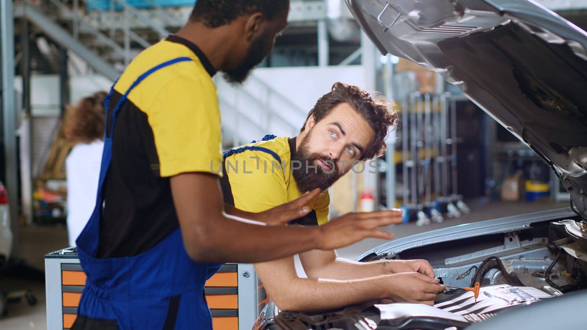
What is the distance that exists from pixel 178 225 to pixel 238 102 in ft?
22.9

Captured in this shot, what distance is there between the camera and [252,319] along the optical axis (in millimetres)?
2168

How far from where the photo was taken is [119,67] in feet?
29.0

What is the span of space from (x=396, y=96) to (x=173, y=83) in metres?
7.21

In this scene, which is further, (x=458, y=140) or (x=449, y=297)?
(x=458, y=140)

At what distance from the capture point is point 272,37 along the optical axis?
43.8 inches

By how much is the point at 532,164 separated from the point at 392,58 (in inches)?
198

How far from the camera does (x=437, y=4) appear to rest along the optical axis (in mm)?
1242

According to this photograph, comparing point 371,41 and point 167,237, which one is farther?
point 371,41

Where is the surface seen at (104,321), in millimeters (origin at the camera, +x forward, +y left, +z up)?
(1147, 447, -370)

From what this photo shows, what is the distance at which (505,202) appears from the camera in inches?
384

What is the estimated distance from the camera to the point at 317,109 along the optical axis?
2012 mm

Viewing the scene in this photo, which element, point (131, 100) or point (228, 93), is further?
point (228, 93)

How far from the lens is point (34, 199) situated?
8.22 meters

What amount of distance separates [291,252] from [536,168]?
35.5ft

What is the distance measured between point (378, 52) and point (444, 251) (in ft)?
19.4

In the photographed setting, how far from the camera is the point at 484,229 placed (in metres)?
2.11

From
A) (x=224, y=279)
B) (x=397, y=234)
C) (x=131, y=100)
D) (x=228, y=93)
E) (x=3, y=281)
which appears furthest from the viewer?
(x=228, y=93)

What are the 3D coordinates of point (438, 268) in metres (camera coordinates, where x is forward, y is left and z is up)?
(2.06, -0.61, -0.44)

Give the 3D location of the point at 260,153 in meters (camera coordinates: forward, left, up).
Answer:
(1.82, 0.12, 0.04)

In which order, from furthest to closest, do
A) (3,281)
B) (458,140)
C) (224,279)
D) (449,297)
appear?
1. (458,140)
2. (3,281)
3. (224,279)
4. (449,297)

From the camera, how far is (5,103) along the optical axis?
195 inches

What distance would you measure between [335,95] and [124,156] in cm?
111
